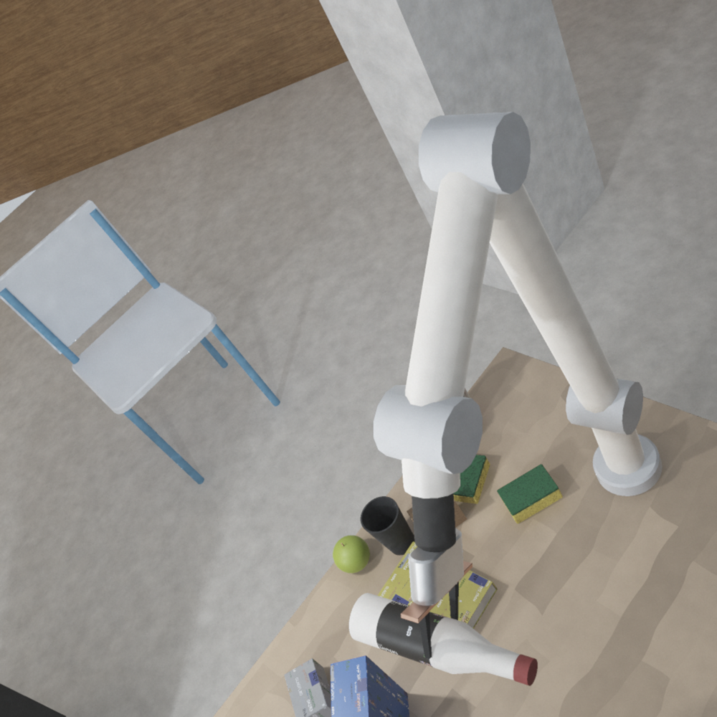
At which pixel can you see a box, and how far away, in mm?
(309, 690), 1330 mm

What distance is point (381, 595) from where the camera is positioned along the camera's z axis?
1.40 metres

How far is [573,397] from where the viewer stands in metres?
1.25

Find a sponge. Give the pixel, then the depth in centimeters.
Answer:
(472, 480), 147.2 centimeters

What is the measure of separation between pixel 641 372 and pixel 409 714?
1376 millimetres

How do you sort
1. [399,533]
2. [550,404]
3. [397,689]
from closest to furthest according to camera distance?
1. [397,689]
2. [399,533]
3. [550,404]

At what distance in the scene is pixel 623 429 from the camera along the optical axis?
121.1 centimetres

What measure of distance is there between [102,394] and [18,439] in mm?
1117

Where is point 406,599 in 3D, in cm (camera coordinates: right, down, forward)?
(8.3, 41.2, 137.8)

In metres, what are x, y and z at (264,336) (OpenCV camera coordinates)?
(-0.369, -0.086, 3.180)

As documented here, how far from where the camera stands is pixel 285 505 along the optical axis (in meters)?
2.57

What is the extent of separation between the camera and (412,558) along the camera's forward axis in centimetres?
90.3

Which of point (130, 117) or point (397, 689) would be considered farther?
point (130, 117)

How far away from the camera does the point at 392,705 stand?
1225mm

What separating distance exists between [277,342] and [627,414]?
204.6 cm

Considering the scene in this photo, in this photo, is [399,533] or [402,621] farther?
[399,533]

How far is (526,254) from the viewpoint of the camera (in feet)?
3.11

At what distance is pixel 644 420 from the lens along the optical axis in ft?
4.70

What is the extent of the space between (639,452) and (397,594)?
47.4 cm
